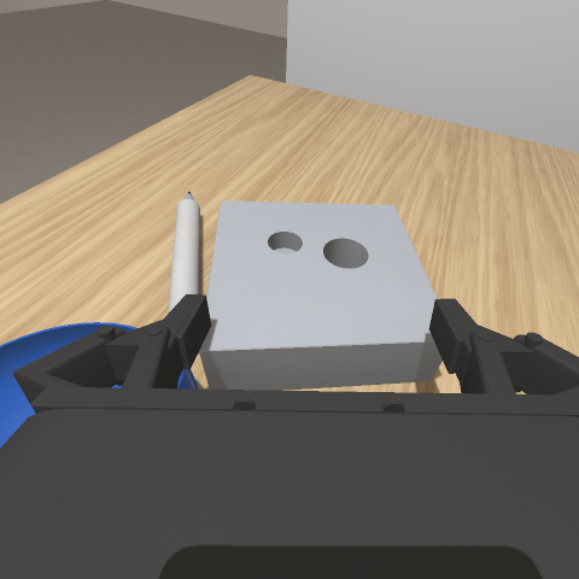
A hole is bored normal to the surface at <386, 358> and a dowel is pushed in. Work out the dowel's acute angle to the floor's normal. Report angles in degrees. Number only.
90
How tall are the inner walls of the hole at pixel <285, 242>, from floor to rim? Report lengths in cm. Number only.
1.2
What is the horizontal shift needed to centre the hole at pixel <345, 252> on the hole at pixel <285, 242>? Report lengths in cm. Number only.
3.2
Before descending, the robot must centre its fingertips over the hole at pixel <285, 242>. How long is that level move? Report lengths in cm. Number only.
6.1
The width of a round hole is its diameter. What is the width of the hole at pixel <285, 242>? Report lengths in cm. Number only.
1.8
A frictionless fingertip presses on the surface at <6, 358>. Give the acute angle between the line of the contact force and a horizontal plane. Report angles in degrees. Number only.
8
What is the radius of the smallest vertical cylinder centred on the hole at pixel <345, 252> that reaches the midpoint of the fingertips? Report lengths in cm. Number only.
5.5
